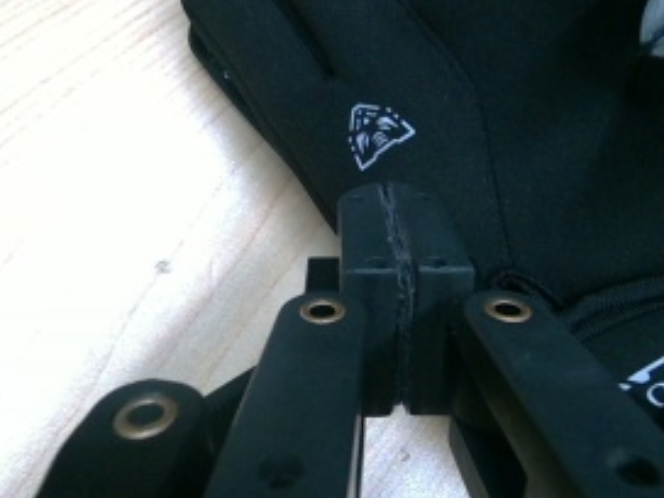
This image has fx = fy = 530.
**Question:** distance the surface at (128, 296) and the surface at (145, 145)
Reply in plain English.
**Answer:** The distance from the surface at (128, 296) to the surface at (145, 145) is 44 mm.

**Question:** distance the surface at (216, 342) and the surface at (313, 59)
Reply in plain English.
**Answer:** The distance from the surface at (216, 342) to the surface at (313, 59) is 81 mm.

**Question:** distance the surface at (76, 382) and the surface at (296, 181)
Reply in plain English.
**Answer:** The distance from the surface at (76, 382) to the surface at (296, 181) is 76 mm.

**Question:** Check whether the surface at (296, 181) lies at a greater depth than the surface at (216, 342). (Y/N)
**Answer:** Y.

